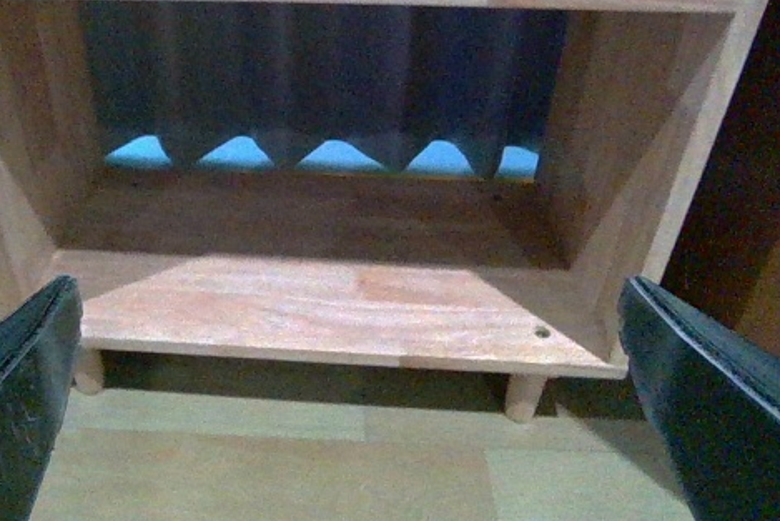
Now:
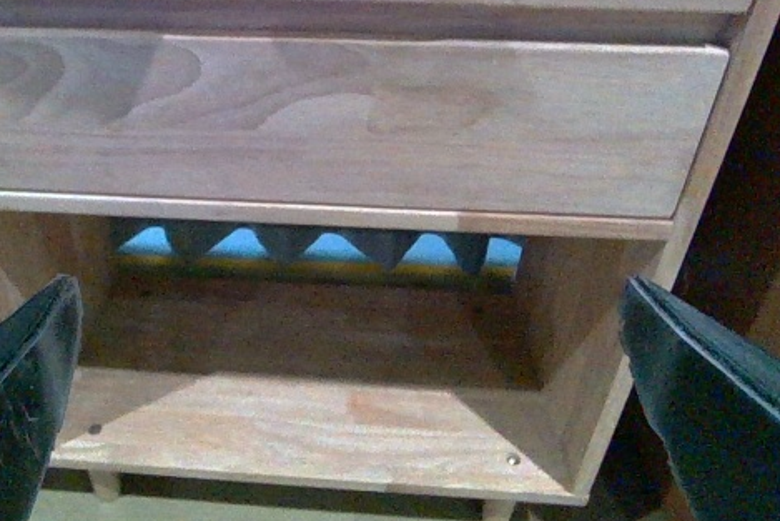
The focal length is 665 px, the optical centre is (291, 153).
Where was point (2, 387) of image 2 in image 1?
on the gripper
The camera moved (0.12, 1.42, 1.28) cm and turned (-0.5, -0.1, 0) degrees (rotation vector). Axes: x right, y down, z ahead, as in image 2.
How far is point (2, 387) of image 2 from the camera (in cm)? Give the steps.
In image 1: it moves with the camera, so can't triangulate
Depth ≈ 7.8 cm
